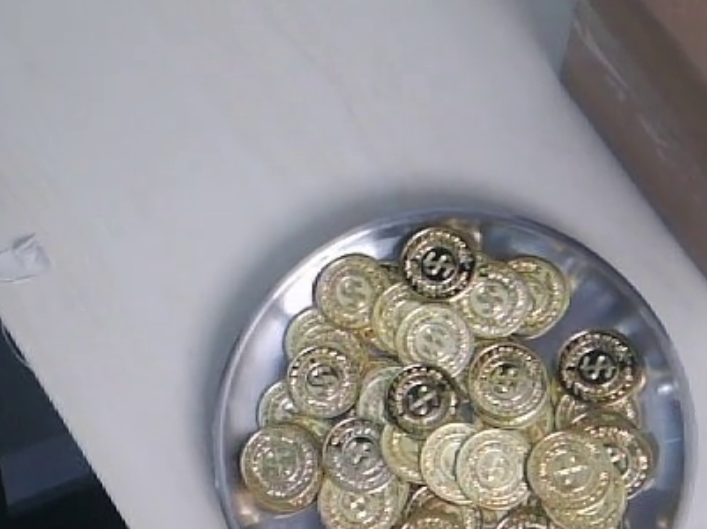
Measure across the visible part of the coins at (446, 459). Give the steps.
Physical span ~ 3.2 cm
Endpoints: (443, 497), (449, 423)
Span in pixels = sqrt((449 - 443)**2 + (497 - 423)**2) = 74 px
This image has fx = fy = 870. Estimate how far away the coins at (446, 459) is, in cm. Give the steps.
Depth = focal length * physical span / span in pixels = 870 * 3.2 / 74 = 37.6 cm
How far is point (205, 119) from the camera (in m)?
0.42
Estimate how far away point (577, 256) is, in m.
0.38
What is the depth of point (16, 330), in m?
0.42
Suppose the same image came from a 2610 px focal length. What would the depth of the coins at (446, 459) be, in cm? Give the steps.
Depth = focal length * physical span / span in pixels = 2610 * 3.2 / 74 = 112.9 cm
